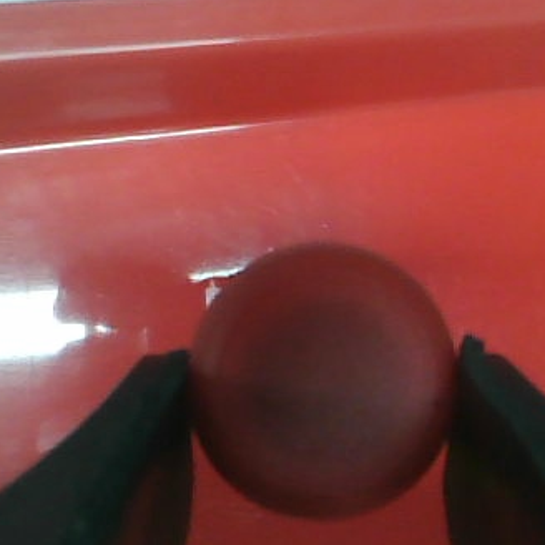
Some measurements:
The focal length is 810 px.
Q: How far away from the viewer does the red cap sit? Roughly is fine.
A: 0.11m
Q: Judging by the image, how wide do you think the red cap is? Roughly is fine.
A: 0.04m
